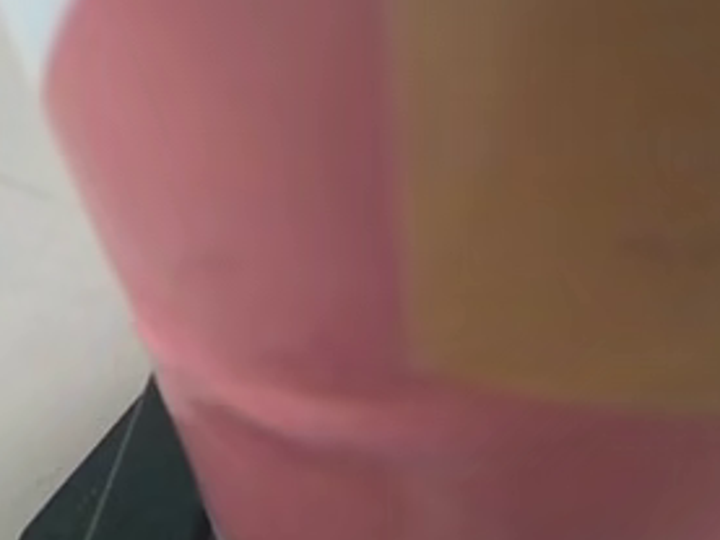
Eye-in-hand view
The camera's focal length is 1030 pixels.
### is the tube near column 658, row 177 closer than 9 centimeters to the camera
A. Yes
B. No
A

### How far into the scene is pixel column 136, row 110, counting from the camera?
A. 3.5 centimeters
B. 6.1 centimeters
B

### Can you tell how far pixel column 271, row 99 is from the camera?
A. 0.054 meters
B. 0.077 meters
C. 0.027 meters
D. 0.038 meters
A

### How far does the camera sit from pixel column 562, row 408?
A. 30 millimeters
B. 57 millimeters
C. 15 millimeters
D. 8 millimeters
B

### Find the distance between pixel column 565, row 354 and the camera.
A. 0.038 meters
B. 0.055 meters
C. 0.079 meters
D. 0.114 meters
B

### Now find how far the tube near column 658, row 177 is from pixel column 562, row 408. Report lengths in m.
0.015 meters

